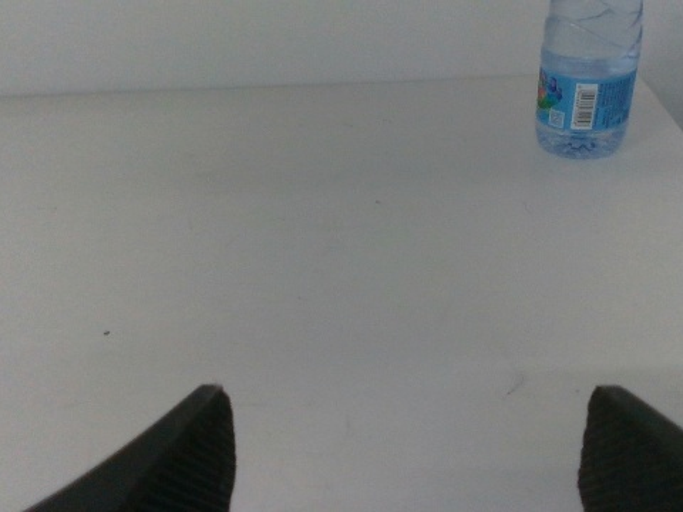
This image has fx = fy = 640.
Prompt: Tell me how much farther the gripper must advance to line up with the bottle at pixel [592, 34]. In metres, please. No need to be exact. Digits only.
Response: 0.35

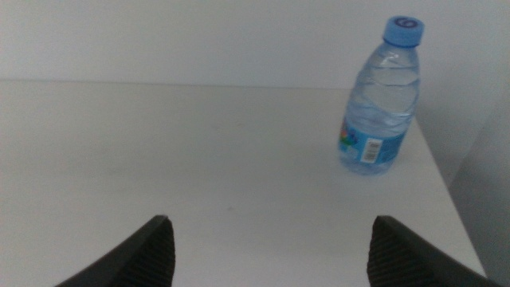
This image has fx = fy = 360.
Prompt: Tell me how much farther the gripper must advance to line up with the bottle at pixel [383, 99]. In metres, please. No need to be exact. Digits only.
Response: 0.23

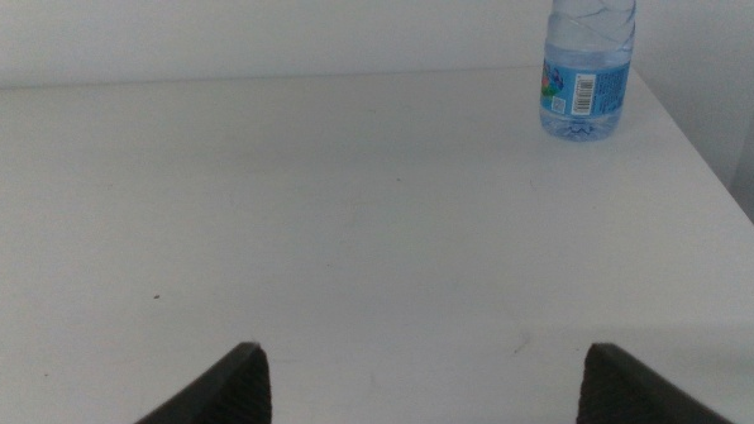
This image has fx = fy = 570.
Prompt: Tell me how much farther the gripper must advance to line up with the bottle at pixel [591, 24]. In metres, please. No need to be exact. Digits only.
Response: 0.35

